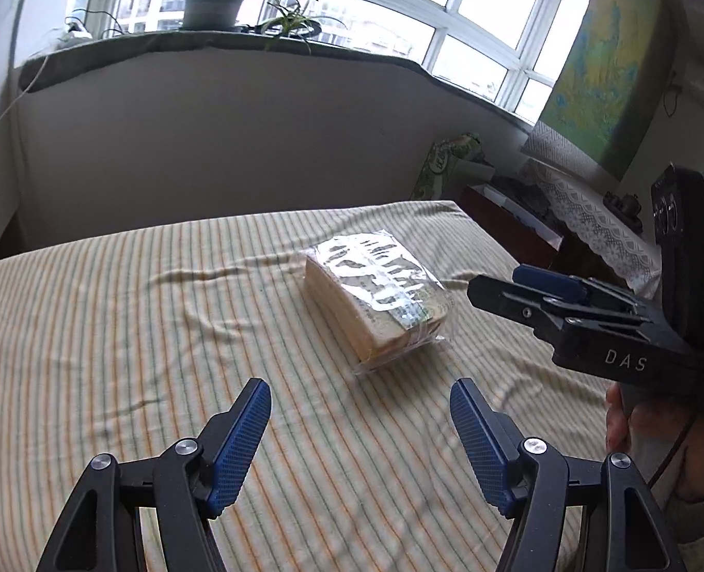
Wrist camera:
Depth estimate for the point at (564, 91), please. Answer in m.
about 0.819 m
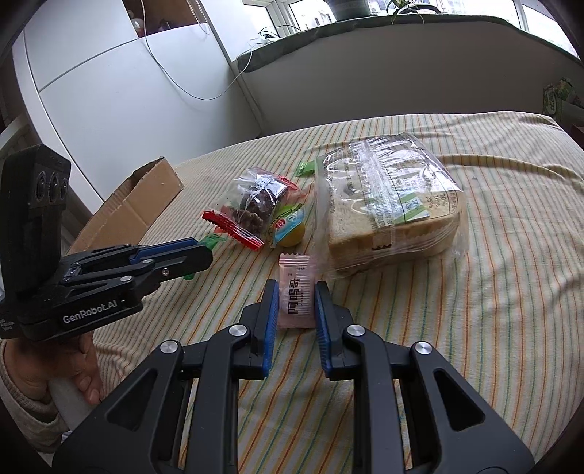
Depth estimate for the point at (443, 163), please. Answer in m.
about 0.166 m
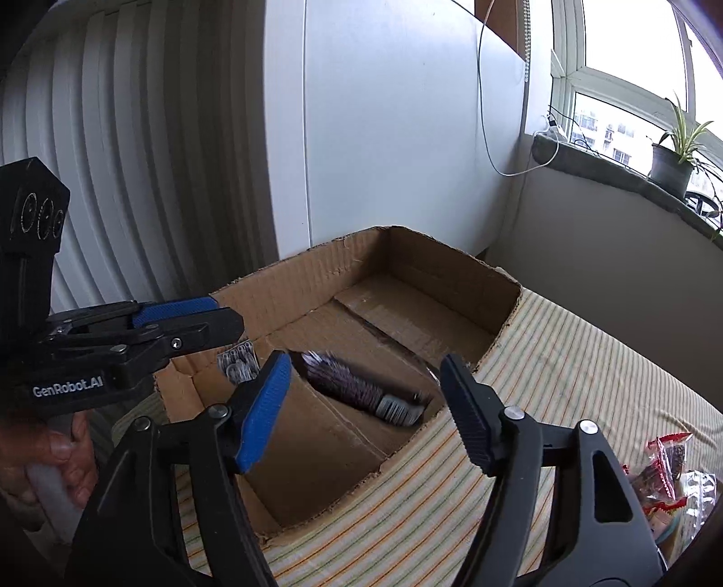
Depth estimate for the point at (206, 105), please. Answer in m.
about 0.225 m
